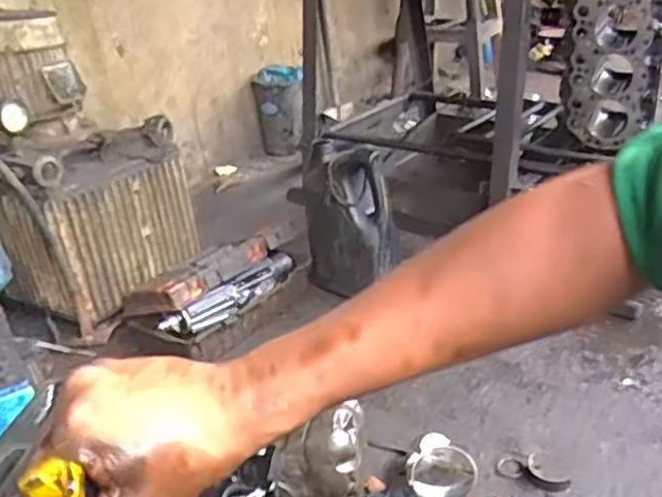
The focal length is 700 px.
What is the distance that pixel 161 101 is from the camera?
2401 millimetres

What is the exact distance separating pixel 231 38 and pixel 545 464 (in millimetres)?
1977

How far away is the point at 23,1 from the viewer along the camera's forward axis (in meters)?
1.92

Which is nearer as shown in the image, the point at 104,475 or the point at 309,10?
the point at 104,475

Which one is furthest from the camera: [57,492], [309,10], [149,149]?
[309,10]

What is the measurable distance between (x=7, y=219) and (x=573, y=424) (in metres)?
1.16

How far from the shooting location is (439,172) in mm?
2159

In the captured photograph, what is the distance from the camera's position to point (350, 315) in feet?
1.17

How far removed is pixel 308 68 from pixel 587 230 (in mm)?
2100

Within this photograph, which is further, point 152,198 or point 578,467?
point 152,198

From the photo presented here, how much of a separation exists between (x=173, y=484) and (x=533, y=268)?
0.656 feet

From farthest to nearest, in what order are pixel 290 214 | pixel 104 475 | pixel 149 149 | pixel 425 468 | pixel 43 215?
pixel 290 214 > pixel 149 149 > pixel 43 215 > pixel 425 468 > pixel 104 475

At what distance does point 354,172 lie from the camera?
1525 millimetres

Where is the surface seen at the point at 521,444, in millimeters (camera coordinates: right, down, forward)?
(318, 328, 1116)

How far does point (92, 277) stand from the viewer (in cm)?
149.1

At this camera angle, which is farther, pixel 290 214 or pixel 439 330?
pixel 290 214

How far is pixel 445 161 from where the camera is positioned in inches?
82.89

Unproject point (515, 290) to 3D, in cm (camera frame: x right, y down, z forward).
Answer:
(9.2, 2.1, 33.8)

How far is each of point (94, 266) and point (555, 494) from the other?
39.61 inches

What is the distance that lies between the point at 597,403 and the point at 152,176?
102.6 centimetres

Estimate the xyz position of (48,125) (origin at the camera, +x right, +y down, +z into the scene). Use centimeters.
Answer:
(-58.2, -25.3, 157.4)

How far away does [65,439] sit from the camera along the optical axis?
32.5cm

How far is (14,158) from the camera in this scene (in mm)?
1482
